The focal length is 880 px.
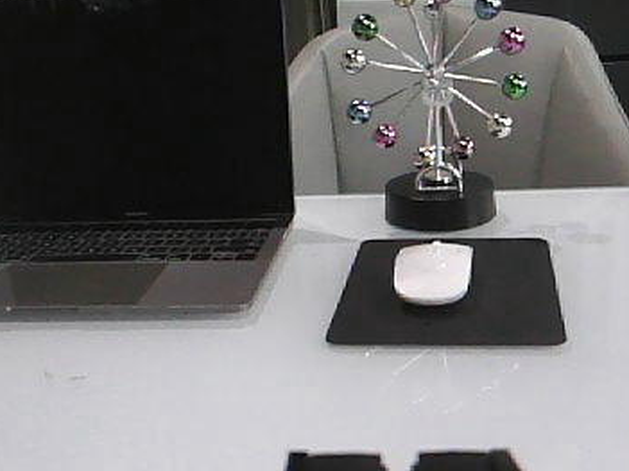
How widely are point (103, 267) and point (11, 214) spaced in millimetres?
185

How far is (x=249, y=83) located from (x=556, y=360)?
404 millimetres

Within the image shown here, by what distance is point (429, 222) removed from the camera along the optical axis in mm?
788

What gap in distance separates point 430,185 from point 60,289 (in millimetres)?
335

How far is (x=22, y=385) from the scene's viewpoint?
57.5 cm

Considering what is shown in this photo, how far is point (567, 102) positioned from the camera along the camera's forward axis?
959mm

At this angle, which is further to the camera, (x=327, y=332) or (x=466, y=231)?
(x=466, y=231)

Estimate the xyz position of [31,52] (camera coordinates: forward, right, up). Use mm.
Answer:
(840, -256, 165)

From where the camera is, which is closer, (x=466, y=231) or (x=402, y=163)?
(x=466, y=231)

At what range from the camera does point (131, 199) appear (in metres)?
0.853

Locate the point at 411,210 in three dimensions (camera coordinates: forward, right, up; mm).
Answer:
(795, 88, 23)

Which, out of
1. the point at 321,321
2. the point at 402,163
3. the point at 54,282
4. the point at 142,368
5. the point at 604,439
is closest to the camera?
the point at 604,439

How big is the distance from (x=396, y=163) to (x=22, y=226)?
1.368 feet

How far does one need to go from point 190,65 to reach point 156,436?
1.358ft

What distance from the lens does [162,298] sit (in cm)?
66.9

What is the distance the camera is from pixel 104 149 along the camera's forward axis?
0.848 metres

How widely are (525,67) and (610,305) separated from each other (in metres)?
0.444

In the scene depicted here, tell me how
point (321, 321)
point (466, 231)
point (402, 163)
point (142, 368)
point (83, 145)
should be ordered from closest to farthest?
point (142, 368) → point (321, 321) → point (466, 231) → point (83, 145) → point (402, 163)

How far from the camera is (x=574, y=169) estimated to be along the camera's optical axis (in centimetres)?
94.5

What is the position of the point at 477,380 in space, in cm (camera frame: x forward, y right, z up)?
(53.0, 10.0, -8.9)

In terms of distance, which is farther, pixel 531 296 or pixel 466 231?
pixel 466 231

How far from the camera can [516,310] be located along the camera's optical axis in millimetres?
618

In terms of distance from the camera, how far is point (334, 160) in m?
1.033
